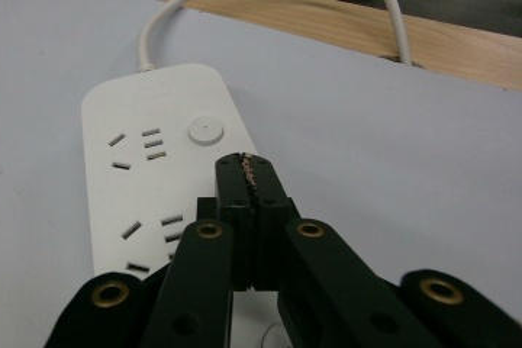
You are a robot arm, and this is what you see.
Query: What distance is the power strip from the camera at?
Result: 120 millimetres.
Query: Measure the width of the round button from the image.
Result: 14 millimetres.
